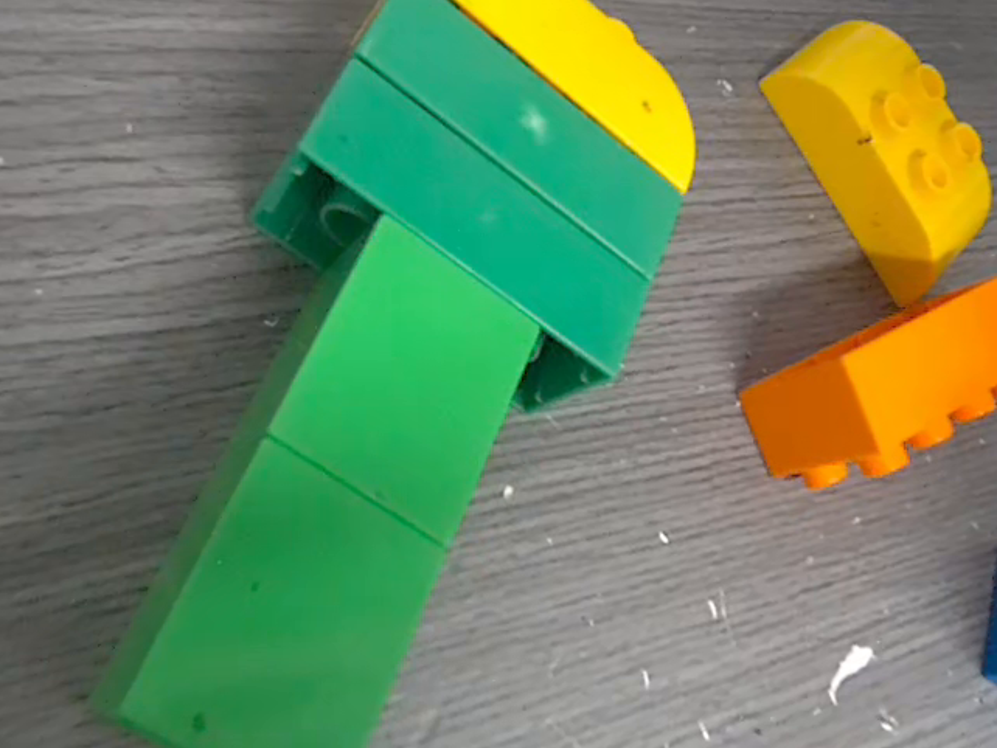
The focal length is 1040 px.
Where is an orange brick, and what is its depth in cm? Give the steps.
Pixel: (896, 380)
Edges: (873, 326), (932, 446)
Size in pixels = sqrt((932 - 873)^2 + (446 - 326)^2) = 134 px
Physical size ≈ 2.7 cm
Depth = focal length * physical size / size in pixels = 1040 * 2.7 / 134 = 21.0 cm
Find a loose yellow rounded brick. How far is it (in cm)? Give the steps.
Pixel: (879, 154)
Edges: (820, 35), (959, 255)
Size in pixels = sqrt((959 - 820)^2 + (255 - 35)^2) = 260 px
Physical size ≈ 5.8 cm
Depth = focal length * physical size / size in pixels = 1040 * 5.8 / 260 = 23.2 cm
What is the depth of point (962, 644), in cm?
23.6
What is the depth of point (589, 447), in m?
0.204
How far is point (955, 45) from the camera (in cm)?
29.3
